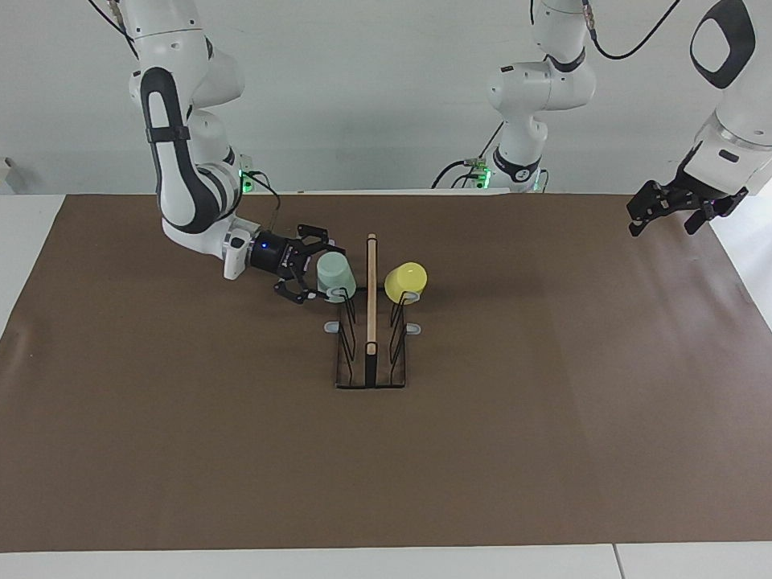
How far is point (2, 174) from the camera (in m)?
1.858
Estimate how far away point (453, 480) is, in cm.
84.9
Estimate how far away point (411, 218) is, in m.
1.206
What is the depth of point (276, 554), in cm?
77.8
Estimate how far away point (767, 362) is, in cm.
99.9
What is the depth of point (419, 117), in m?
1.797
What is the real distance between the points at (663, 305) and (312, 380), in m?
0.770
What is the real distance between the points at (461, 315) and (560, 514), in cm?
40.8
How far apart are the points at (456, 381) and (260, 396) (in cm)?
37.6
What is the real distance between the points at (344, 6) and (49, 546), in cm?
149.5
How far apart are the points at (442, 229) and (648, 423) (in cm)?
58.6
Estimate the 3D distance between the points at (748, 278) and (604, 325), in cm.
39.4
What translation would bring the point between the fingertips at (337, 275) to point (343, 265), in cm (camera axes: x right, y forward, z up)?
1.4, -3.3, 1.7
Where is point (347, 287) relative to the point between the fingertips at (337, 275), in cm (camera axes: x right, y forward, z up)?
2.1, -2.5, -2.3
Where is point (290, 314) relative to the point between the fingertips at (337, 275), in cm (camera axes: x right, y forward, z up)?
-10.4, 8.7, -7.9
